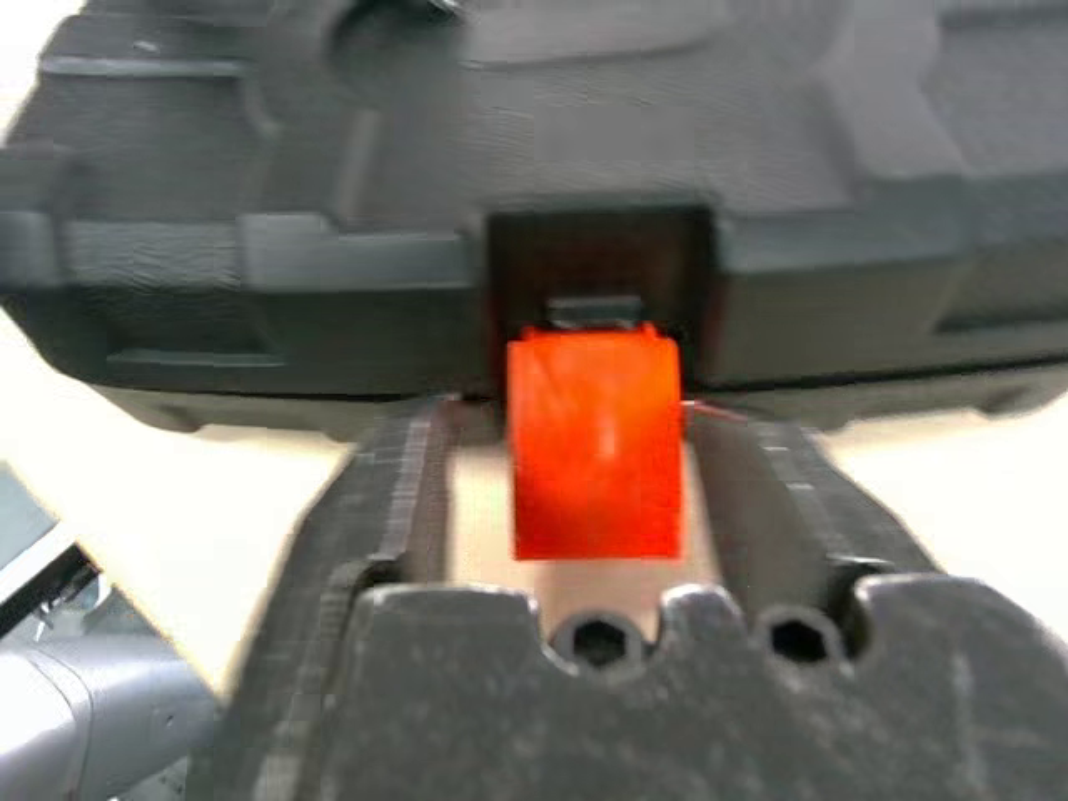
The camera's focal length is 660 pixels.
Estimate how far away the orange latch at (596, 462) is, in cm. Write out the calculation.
Real span ≈ 3.7 cm
Opposite edges: (592, 330), (599, 559)
Apparent span = √((599 − 592)² + (559 − 330)²) = 229 px
Distance = focal length × real span ÷ apparent span = 660 × 3.7 ÷ 229 = 10.7 cm
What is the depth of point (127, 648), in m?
0.383
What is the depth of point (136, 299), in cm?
11.2
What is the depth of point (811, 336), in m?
0.108
